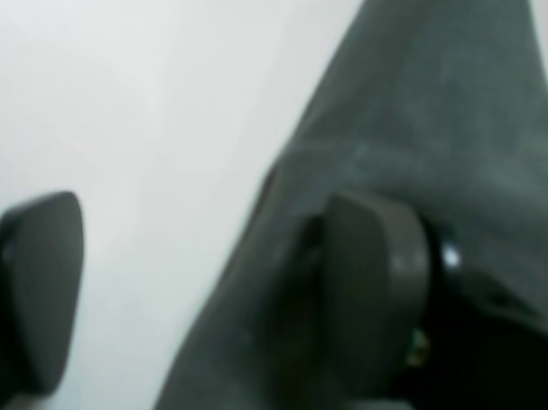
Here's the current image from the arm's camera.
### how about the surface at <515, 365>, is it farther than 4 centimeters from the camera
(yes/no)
yes

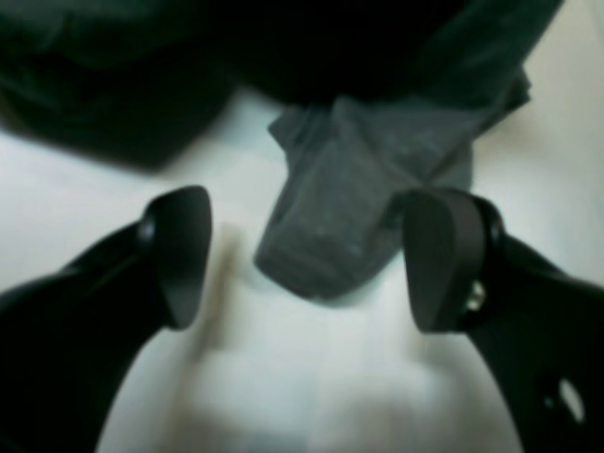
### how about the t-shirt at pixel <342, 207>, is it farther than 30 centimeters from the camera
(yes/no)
no

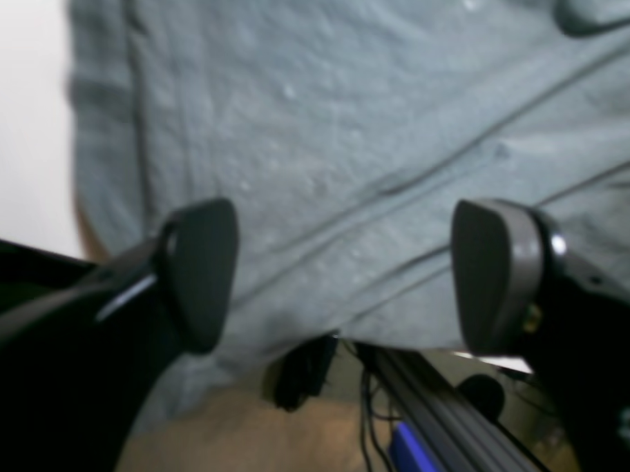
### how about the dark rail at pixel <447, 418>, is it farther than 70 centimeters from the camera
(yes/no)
no

